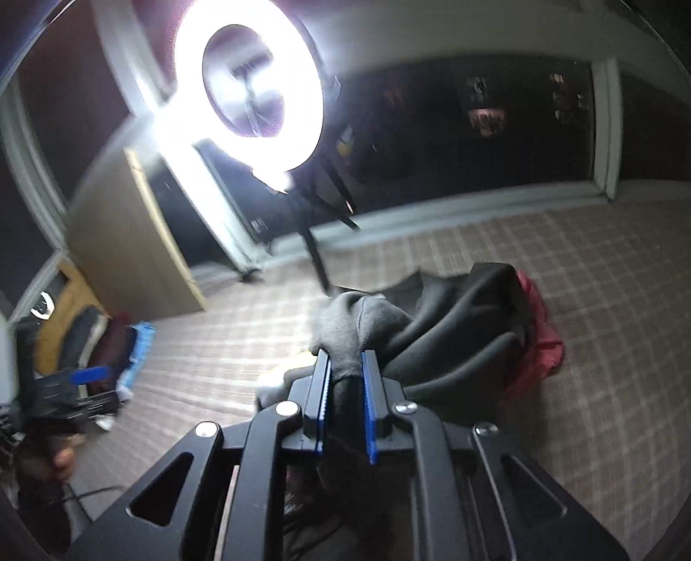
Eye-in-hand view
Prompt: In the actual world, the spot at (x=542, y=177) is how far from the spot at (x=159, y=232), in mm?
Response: Roughly 872 millimeters.

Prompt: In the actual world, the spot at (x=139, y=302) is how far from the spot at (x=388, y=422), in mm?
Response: Roughly 831 millimeters.

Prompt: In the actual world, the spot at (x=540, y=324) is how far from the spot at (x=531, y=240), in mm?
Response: Roughly 189 millimeters.

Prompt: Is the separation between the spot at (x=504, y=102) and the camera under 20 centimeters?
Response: No.

